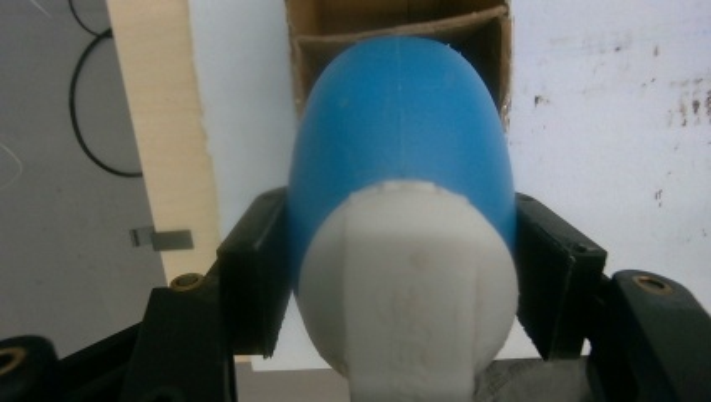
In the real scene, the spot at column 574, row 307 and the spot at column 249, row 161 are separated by 31.9 cm, point to point.
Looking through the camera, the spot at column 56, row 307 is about 119.3 cm away.
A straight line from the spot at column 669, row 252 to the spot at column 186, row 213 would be 48.1 cm long.
